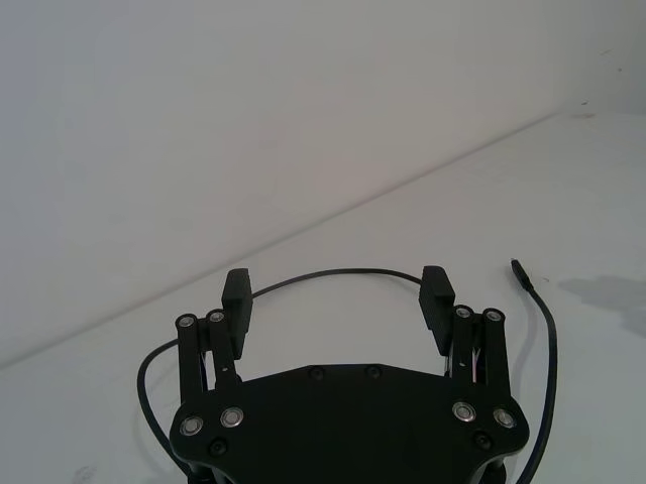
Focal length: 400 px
Guess how far pixel (x=519, y=312) is from the lens.
Answer: 12.5 inches
Pixel (x=149, y=364): less than 20 inches from camera? Return a boolean.
Answer: true
How far does the camera sit from pixel (x=239, y=445)?
Answer: 3.7 inches
Tell me how far into the scene pixel (x=543, y=329) sits, measured from the camera.
Answer: 11.7 inches
How far do you reckon pixel (x=149, y=364) is from pixel (x=239, y=445)?
Answer: 12.3 inches
From this vantage point, how far off is pixel (x=124, y=196)?
Answer: 15.1 inches
